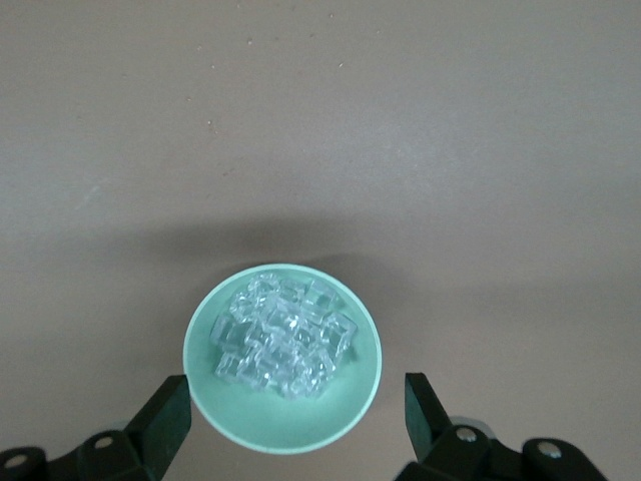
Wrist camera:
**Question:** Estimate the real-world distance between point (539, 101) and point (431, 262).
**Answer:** The segment joining point (539, 101) and point (431, 262) has a length of 14.6 centimetres.

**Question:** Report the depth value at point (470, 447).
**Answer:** The distance between the lens and point (470, 447) is 10.0 centimetres.

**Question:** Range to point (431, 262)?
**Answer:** Seen from the camera, point (431, 262) lies at a depth of 30.7 centimetres.

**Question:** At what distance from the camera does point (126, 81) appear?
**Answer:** The range from the camera to point (126, 81) is 29.2 centimetres.

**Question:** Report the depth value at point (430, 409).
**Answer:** In camera coordinates, point (430, 409) has a depth of 12.0 centimetres.

